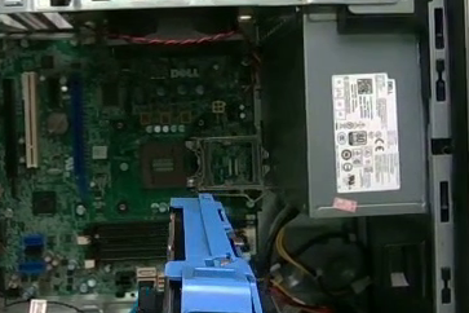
Prompt: For my depth test, please say which of the green motherboard and the white sticker near (364, 97) is the farther object.
Response: green motherboard

Prompt: The white sticker near (364, 97) — how wide is it in reality in inches? Just the number.
Response: 1.6

Prompt: real length of the white sticker near (364, 97) in inches? Just the number.
Response: 3.1

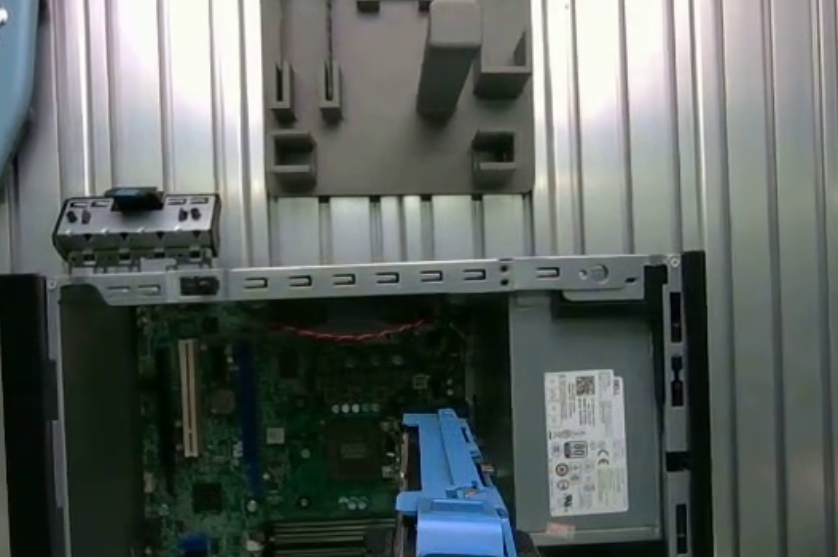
Prompt: For my depth test, please say which of the green motherboard and the white sticker near (585, 424) is the farther object.
Response: green motherboard

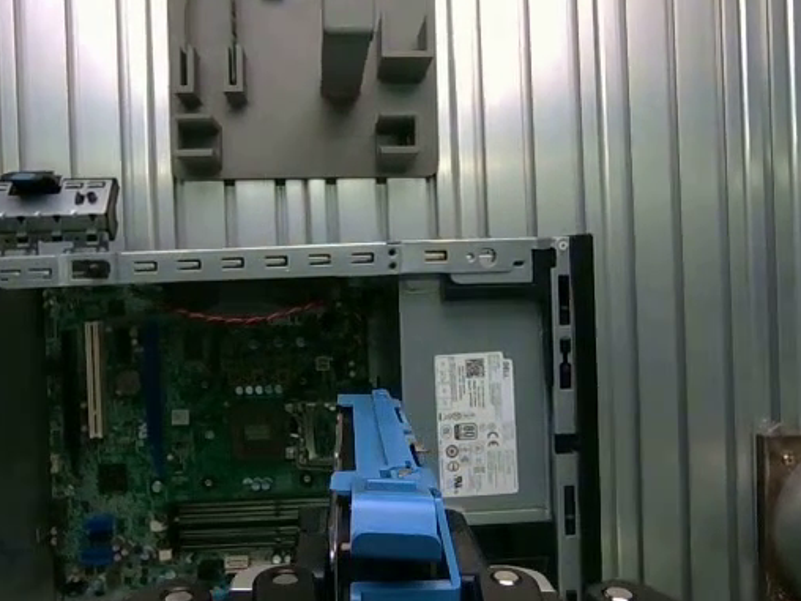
Prompt: For my depth test, please say which of the green motherboard and the white sticker near (476, 398) is the farther object.
Response: green motherboard

